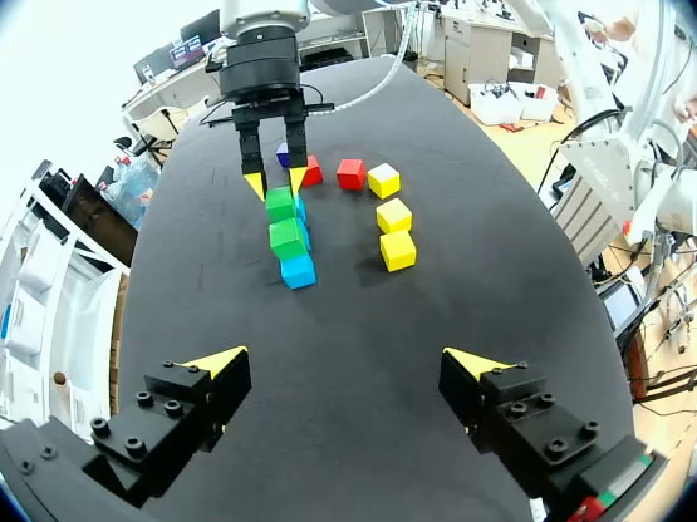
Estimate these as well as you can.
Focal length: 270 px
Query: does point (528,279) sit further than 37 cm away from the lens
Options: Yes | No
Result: No
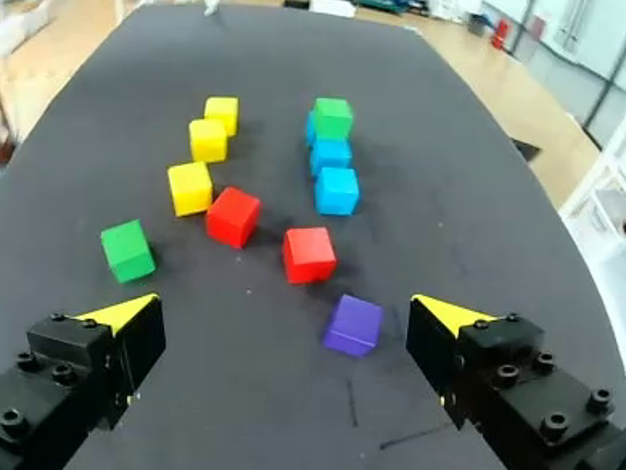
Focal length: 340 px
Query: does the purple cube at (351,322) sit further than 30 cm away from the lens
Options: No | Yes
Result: No
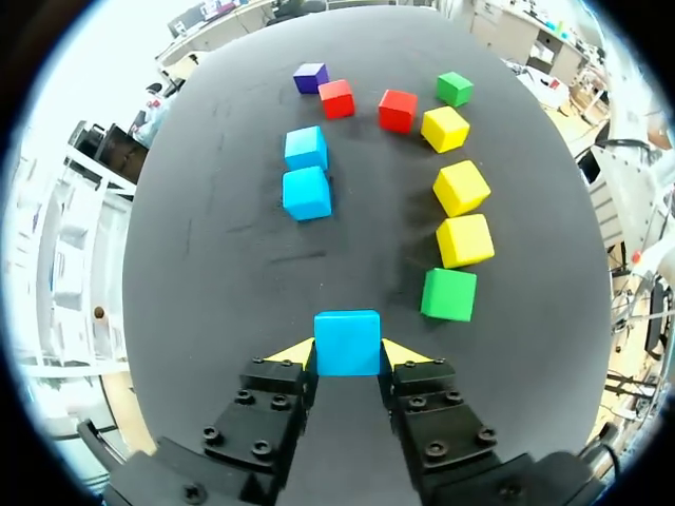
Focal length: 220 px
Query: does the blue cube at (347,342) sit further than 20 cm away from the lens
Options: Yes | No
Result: No
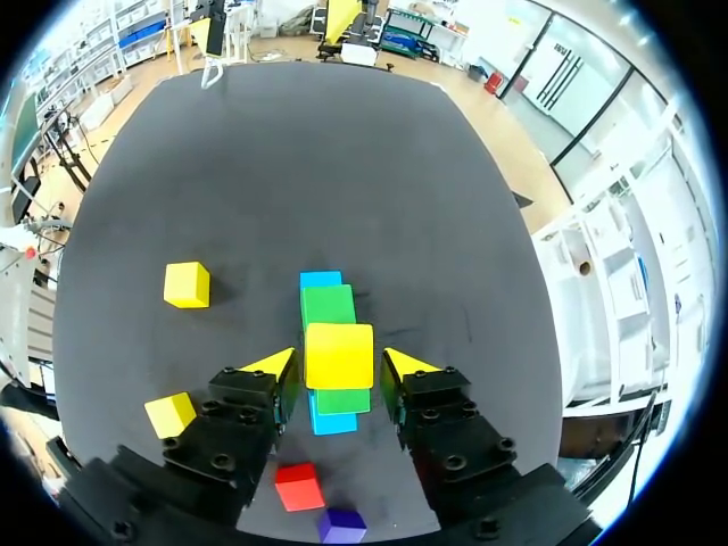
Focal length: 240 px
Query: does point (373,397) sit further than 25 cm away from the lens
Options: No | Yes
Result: No
